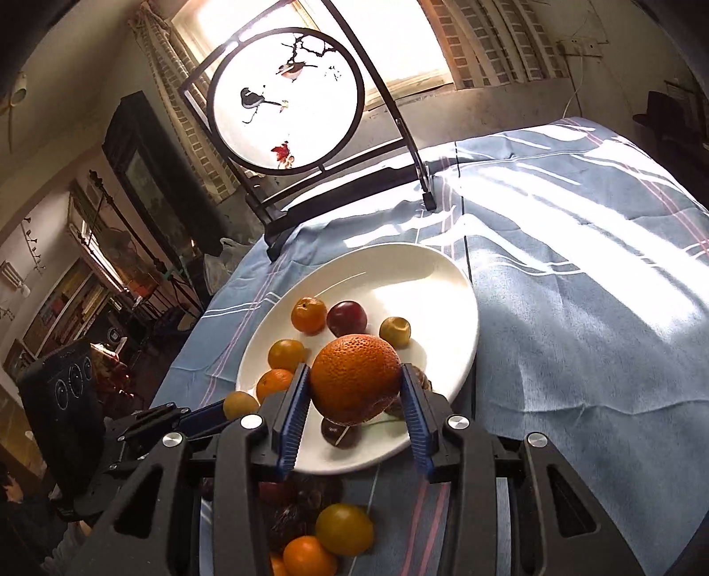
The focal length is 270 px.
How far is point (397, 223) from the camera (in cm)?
42.4
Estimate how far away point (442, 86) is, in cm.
77.5
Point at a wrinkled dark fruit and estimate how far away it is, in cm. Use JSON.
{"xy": [286, 524], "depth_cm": 13.9}
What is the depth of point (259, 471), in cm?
6.4
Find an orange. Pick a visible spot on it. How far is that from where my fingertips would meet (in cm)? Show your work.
Where the fingertips would meet: pixel (358, 377), depth ≈ 12.9 cm
Orange: pixel (355, 375), depth ≈ 10.5 cm
Forward = object depth - fingertip depth = 10.5 - 12.9 = -2.4 cm
Right of the fingertips ≈ -0.1 cm
Down from the fingertips ≈ -0.8 cm
Straight-line distance = √(forward² + right² + down²) = √((-2.4)² + (-0.1)² + (-0.8)²) = 2.5 cm
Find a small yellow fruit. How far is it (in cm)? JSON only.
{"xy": [239, 402], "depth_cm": 17.0}
